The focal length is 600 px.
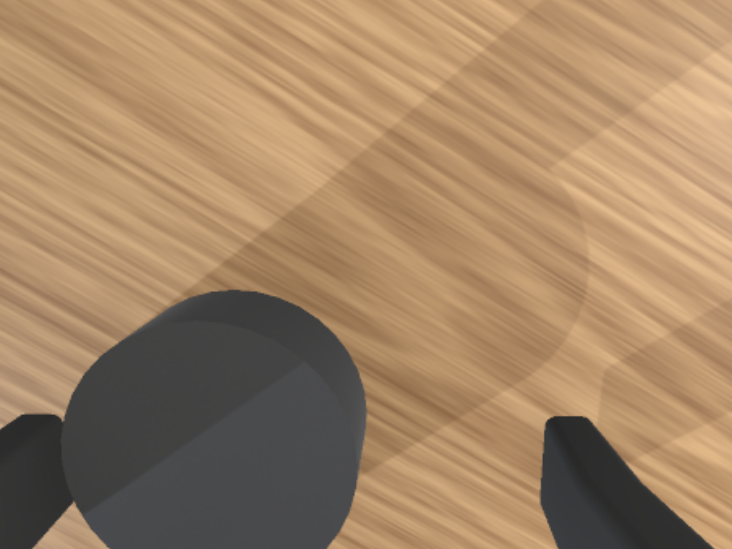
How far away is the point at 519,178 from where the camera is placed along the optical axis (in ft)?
0.37

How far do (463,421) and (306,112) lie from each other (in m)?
0.07

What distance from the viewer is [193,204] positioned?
0.393 feet

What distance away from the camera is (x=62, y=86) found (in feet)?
0.38

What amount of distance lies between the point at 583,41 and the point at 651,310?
5.4cm

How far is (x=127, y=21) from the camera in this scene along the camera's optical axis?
0.11 meters

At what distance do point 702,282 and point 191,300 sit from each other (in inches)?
3.96

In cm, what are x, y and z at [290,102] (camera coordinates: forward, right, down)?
(11.4, -1.4, -3.3)

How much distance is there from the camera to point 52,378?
0.428 ft

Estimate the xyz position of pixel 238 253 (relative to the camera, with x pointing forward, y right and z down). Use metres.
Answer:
(0.121, -0.025, -0.004)

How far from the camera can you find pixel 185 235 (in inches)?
4.78

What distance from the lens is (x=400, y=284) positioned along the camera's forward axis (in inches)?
4.73

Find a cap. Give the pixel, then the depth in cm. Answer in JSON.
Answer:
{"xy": [217, 442], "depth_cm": 10.7}

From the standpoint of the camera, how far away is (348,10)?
0.11 meters
